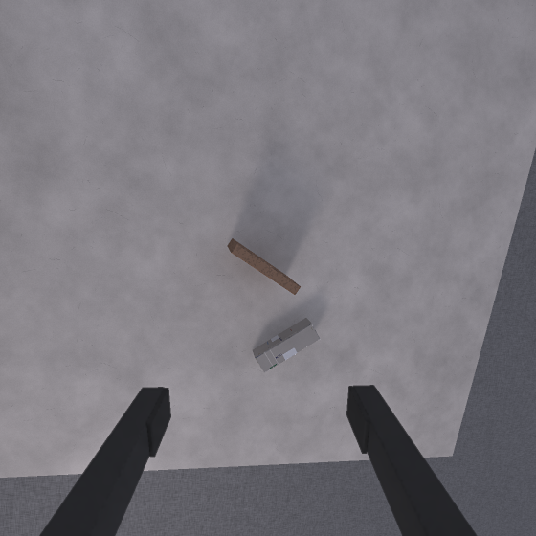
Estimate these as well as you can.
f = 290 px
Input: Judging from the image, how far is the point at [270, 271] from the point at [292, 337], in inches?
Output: About 4 inches.
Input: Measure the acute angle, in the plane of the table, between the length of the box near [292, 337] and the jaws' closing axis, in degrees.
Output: About 29 degrees.
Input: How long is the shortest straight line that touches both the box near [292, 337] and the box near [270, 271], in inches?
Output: About 2 inches.
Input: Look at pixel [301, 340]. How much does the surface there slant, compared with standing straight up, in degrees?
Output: About 90 degrees.
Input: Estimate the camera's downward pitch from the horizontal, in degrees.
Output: About 74 degrees.
